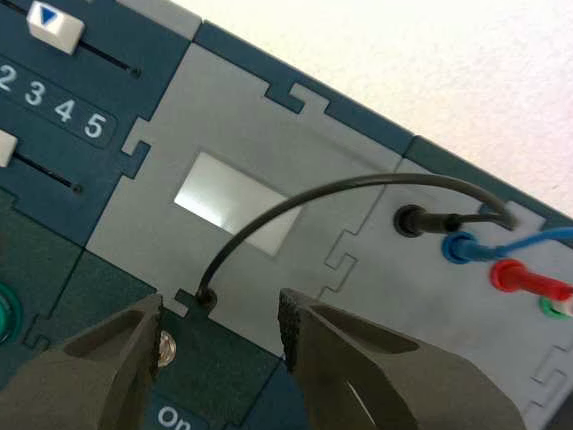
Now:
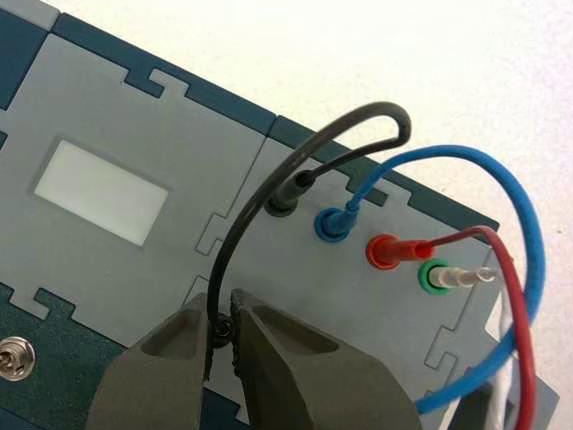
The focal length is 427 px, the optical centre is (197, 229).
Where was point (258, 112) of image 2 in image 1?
[396, 131]
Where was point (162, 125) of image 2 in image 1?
[300, 141]
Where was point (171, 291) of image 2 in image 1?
hidden
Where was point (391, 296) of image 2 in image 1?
[508, 316]
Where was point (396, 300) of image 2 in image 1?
[513, 320]
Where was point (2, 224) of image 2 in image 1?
[146, 230]
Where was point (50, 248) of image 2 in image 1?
[190, 254]
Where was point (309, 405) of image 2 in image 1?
on the gripper
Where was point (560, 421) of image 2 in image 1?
out of view
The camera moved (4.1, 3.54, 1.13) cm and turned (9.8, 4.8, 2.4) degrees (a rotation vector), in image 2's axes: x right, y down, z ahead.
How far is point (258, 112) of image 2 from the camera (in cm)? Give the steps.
Match in image 1: (396, 131)
Lens distortion: small
With the camera's turn undone = (396, 131) rotated by (-9.8, -4.8, -2.4) degrees = (347, 201)
Parallax in x = 347 - 258 = 89 px
Pixels from centre = 347 - 197 = 150 px
Depth = (focal length · move right - pixels from centre · move ahead) / parallax = (427 · 4.1 - 150 · 1.13) / 89 = (1750.7 - 169.5) / 89 = 1581.2 / 89 = 17.8 cm
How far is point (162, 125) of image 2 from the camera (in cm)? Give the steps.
Match in image 1: (300, 141)
Lens distortion: small
With the camera's turn undone = (300, 141) rotated by (-9.8, -4.8, -2.4) degrees = (259, 213)
Parallax in x = 259 - 162 = 97 px
Pixels from centre = 259 - 197 = 62 px
Depth = (focal length · move right - pixels from centre · move ahead) / parallax = (427 · 4.1 - 62 · 1.13) / 97 = (1750.7 - 70.06) / 97 = 1680.64 / 97 = 17.3 cm
